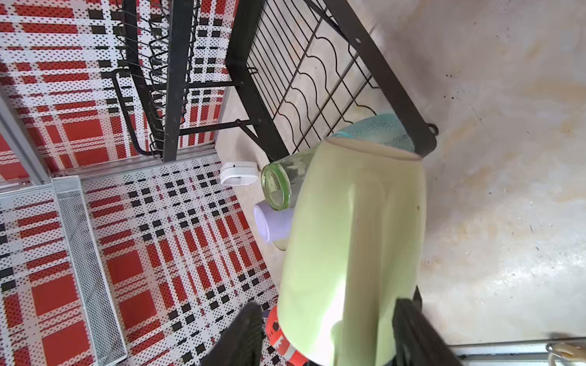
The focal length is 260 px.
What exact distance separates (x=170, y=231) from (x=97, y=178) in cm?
26.0

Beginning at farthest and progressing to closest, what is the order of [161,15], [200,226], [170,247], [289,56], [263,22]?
[200,226]
[170,247]
[161,15]
[263,22]
[289,56]

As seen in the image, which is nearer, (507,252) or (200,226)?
(507,252)

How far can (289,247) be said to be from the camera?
14.2 centimetres

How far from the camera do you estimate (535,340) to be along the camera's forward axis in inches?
10.79

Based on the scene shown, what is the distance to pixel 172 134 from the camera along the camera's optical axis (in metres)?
0.384

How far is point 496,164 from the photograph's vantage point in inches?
10.30

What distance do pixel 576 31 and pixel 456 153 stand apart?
0.144 metres

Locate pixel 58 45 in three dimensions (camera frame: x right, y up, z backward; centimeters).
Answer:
(-44.2, 24.7, -55.9)

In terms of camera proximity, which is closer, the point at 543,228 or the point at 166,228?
the point at 543,228

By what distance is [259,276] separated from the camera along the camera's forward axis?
3.038 ft

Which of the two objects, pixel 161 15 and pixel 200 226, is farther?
pixel 200 226

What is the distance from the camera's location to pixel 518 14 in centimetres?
21.6

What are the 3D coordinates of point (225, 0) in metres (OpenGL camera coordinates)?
(-0.152, 0.399, -0.624)

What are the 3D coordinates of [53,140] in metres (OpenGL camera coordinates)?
(-0.585, 0.102, -0.735)

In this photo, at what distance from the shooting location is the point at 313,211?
0.425ft

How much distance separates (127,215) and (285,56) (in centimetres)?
68.5

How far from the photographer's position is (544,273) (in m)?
0.250

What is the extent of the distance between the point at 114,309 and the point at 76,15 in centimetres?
60.5

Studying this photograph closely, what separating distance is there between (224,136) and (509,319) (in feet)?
2.686

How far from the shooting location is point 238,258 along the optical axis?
929 millimetres

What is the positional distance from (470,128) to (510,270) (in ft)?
0.526

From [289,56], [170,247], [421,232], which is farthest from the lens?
[170,247]
